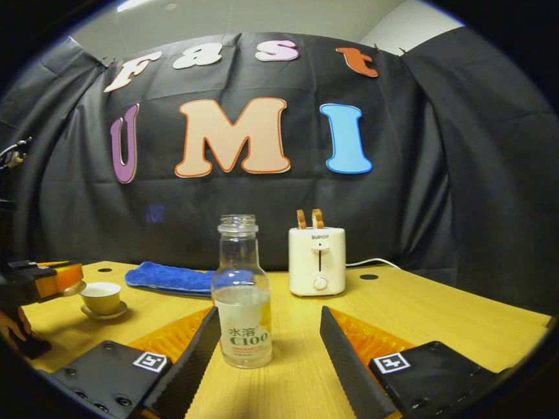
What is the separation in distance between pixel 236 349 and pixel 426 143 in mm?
909

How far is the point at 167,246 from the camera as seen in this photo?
0.629m

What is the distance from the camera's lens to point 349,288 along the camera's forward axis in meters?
0.460

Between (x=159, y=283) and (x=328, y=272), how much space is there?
1.255 ft

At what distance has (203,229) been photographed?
0.626 meters

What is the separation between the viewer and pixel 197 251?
24.95 inches

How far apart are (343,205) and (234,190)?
347 mm

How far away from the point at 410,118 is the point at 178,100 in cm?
90.2

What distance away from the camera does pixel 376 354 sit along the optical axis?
72 mm

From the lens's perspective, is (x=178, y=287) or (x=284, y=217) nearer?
(x=178, y=287)

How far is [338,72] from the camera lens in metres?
0.668

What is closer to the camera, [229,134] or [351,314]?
[351,314]

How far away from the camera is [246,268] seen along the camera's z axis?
0.194m

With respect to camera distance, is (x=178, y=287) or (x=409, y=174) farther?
(x=409, y=174)

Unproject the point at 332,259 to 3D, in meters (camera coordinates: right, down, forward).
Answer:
(0.110, 0.116, 0.408)

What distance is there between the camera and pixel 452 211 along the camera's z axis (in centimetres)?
58.4

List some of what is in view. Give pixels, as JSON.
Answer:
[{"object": "lid", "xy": [74, 287]}, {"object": "uncovered teacup", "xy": [100, 298]}, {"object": "clear water bottle", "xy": [243, 307]}]

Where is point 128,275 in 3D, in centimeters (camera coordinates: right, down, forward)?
(-39.6, 19.1, 40.8)
